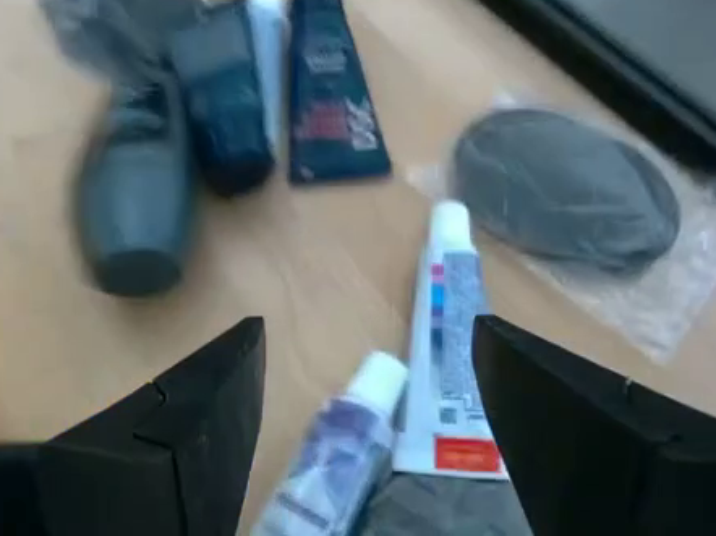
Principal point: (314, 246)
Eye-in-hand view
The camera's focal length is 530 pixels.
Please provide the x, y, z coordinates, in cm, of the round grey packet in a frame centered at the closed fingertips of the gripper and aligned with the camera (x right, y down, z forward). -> (10.0, -4.4, 11.4)
